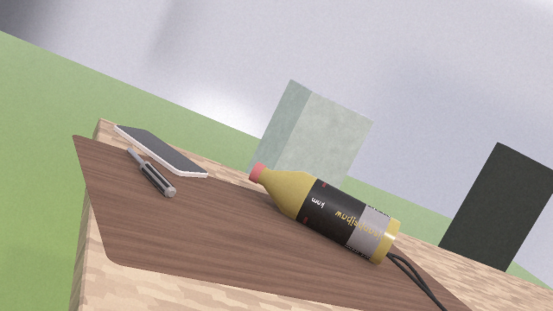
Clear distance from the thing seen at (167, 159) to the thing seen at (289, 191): 5.8 cm
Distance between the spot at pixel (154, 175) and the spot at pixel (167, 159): 10.1 cm
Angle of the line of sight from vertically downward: 80 degrees
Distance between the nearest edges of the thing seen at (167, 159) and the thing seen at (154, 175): 3.9 cm
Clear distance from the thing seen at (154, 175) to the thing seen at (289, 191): 15.8 cm
